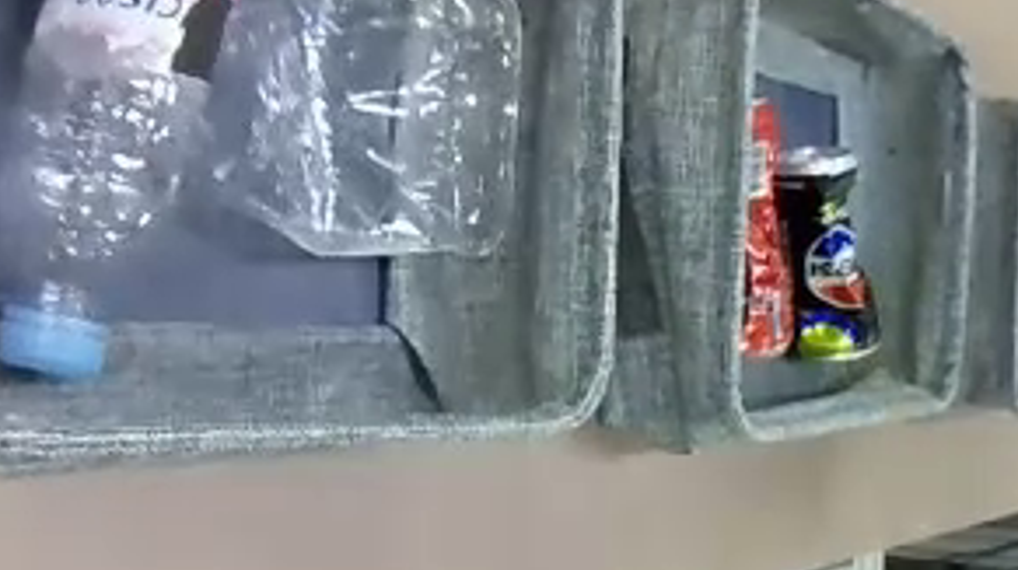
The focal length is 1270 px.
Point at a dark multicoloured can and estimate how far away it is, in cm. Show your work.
Pixel: (837, 312)
Endpoints: (814, 146), (839, 358)
Apparent size = √((839 − 814)² + (358 − 146)²) = 213 px
Physical size ≈ 11.7 cm
Depth = focal length × physical size ÷ apparent size = 1270 × 11.7 ÷ 213 = 69.8 cm
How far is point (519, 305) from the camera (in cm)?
46.6
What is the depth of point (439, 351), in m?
0.47
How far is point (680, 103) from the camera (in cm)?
50.8
